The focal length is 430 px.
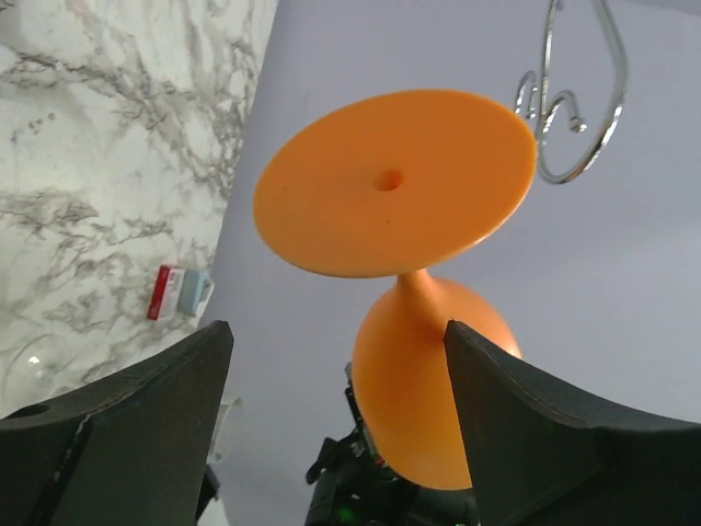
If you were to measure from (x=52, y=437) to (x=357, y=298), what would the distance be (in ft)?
2.19

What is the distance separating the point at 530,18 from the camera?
2.283 feet

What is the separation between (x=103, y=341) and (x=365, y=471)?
309mm

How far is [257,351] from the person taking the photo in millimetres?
740

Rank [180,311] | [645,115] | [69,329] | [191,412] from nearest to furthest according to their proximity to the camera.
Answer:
[191,412], [69,329], [180,311], [645,115]

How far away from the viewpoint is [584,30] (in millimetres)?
686

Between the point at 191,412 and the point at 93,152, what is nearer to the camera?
the point at 191,412

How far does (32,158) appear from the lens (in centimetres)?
31.4

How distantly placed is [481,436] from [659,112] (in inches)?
31.06

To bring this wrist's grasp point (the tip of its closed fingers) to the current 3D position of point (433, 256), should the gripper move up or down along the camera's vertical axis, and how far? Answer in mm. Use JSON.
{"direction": "up", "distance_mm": 22}

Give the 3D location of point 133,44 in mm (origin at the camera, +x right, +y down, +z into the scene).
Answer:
(-202, -205, 388)

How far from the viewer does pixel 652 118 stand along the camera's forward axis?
2.220 ft

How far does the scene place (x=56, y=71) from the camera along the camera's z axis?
316mm

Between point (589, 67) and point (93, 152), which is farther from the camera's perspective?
point (589, 67)

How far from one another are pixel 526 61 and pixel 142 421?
2.580 feet

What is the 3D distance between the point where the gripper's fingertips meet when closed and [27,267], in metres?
0.31

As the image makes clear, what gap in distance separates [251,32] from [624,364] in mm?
777

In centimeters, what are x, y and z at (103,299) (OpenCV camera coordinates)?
(-25.7, 3.2, 43.7)

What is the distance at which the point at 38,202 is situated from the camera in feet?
1.08

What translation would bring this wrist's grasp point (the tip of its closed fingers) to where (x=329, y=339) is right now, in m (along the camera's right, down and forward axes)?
(-0.036, 0.101, 0.580)

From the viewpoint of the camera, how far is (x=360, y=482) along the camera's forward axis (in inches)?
14.17

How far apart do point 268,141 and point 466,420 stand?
690 mm

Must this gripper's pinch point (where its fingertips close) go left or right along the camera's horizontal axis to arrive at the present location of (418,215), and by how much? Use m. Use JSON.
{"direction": "right", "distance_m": 0.025}

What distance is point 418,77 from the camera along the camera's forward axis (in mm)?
714

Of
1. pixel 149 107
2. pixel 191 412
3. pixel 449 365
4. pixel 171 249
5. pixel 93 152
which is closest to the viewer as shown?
pixel 191 412

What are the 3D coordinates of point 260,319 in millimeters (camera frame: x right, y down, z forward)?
(-161, 87, 737)
